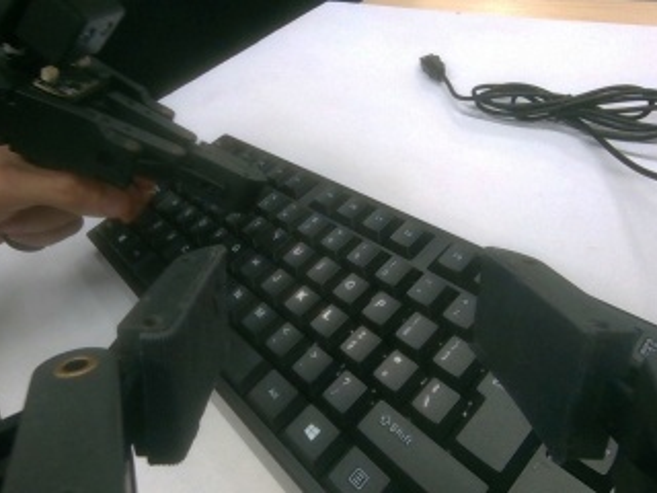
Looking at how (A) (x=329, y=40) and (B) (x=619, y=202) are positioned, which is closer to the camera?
(B) (x=619, y=202)

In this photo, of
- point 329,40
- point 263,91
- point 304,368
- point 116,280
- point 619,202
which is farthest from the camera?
point 329,40

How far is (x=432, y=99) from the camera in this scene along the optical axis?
1.145ft

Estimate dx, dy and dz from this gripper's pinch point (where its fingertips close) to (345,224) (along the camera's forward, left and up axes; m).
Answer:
(0.130, -0.005, 0.018)

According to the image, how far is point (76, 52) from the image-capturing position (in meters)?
0.203

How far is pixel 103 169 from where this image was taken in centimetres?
20.4

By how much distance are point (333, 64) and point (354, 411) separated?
0.359 metres

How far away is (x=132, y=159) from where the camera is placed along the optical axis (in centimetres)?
20.2

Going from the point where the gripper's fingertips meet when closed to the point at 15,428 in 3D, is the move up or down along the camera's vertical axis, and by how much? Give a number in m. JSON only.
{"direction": "down", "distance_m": 0.019}

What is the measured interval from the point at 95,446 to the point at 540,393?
7.1 centimetres

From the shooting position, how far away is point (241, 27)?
0.548m

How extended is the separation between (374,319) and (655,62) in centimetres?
28.5

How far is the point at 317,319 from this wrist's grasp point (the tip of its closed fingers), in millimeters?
91

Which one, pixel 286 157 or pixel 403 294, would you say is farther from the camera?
pixel 286 157

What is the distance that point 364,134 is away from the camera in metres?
0.336

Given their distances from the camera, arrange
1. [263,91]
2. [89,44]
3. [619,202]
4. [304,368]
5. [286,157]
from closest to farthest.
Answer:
[304,368] < [89,44] < [619,202] < [286,157] < [263,91]

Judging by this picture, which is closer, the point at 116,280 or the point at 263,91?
the point at 116,280

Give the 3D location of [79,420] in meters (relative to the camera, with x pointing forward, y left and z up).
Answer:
(0.053, 0.031, -0.021)

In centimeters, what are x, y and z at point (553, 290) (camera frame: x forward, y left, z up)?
(8.0, -4.0, -0.8)

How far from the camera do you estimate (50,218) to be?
24.3 cm

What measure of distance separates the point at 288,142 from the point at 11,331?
0.231 m

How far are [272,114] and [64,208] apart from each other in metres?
0.213

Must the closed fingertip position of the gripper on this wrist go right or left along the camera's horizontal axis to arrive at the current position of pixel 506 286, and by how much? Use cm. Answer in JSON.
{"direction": "right", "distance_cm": 3.1}

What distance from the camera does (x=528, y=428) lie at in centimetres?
14.9

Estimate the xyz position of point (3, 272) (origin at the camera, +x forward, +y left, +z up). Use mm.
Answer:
(318, 240, -19)

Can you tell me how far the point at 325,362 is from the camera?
0.603 feet

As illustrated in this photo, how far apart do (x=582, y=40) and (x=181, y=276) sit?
396 millimetres
